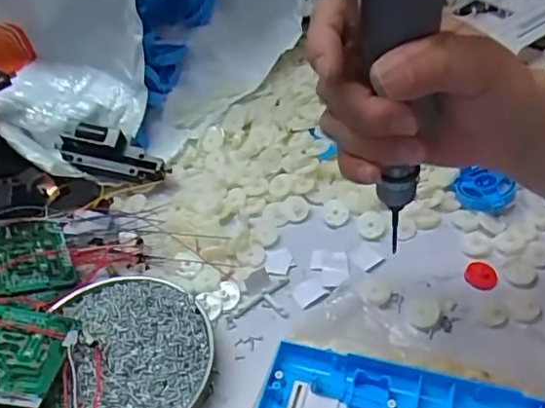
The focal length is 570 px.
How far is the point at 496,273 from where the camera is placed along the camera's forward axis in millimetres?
428

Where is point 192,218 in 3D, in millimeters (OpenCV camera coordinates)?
(-69, 13, 494)

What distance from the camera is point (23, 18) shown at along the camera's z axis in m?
0.54

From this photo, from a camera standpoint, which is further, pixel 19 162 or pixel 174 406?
pixel 19 162

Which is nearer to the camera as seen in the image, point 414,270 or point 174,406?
point 174,406

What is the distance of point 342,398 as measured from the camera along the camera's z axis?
0.34 meters

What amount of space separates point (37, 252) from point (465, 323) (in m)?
0.33

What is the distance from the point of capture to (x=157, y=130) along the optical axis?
565 millimetres

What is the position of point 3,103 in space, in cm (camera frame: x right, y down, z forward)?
(-25.4, -9.5, 54.4)

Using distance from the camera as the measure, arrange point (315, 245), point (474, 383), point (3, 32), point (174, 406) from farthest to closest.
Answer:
point (3, 32) > point (315, 245) > point (174, 406) > point (474, 383)

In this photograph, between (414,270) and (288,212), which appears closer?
(414,270)

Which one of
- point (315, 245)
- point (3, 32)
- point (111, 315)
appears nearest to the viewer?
point (111, 315)

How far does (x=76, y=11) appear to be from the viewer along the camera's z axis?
51.3cm

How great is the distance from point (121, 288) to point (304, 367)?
6.27 inches

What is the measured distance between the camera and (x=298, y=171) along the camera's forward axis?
1.663ft

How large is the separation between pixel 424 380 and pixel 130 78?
383mm

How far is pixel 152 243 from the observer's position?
0.47m

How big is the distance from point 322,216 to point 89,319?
20.9 centimetres

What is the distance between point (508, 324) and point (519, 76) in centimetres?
20.5

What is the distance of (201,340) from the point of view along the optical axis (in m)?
0.39

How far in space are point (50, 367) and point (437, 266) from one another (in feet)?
0.95

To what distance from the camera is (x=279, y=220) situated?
1.623 feet

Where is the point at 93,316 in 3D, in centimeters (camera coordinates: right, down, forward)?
(-12.9, 8.2, 41.1)
